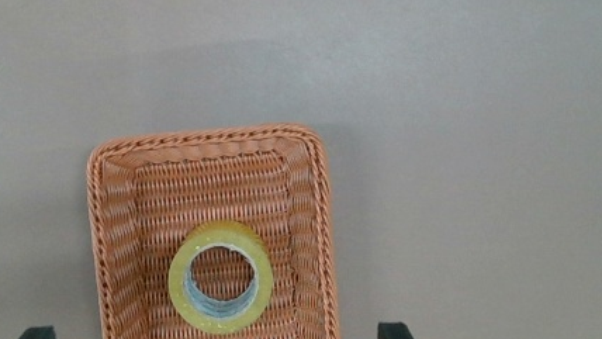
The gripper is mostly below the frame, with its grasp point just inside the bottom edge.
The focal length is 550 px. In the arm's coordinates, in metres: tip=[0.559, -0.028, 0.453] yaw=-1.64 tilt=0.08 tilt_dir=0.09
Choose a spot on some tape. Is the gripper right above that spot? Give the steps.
Tape: pixel (211, 315)
Spot straight below the gripper: (246, 175)
Gap right in the image ≈ -0.037 m
Gap up in the image ≈ -0.145 m
Image right, in the arm's axes = (cos(yaw), sin(yaw)) = (cos(-1.64), sin(-1.64)) = (-0.069, -0.998)
Image up, in the arm's axes = (-sin(yaw), cos(yaw)) = (0.998, -0.069)
Move = gap right × image right + gap up × image up = -0.037 × (-0.069, -0.998) + (-0.145) × (0.998, -0.069) = (-0.142, 0.047) m
Target = tip + move = (0.559, -0.028) + (-0.142, 0.047) = (0.417, 0.019) m
Distance to move = √((-0.142)² + 0.047²) = 0.150 m
Lined up (within 0.02 m)? 0.150 ≥ 0.02, so no
